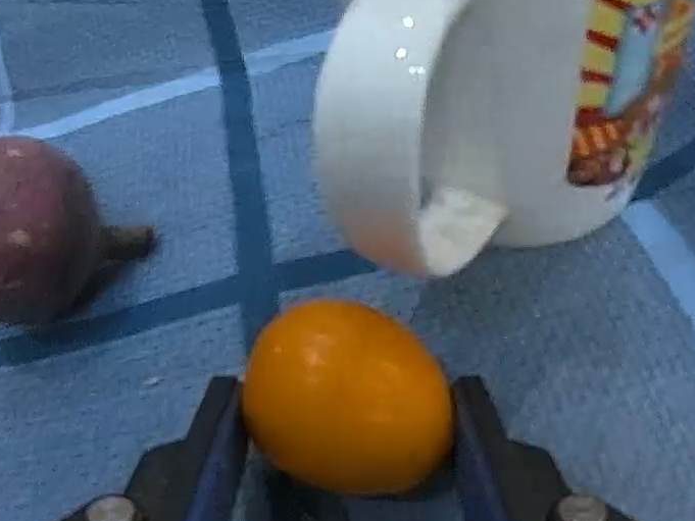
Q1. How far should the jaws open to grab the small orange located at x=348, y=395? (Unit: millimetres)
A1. 38mm.

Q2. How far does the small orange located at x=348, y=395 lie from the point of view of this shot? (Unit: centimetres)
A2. 10.3cm.

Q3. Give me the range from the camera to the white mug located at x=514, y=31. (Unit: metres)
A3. 0.102m.

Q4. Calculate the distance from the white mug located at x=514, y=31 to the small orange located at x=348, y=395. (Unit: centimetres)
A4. 6.9cm.

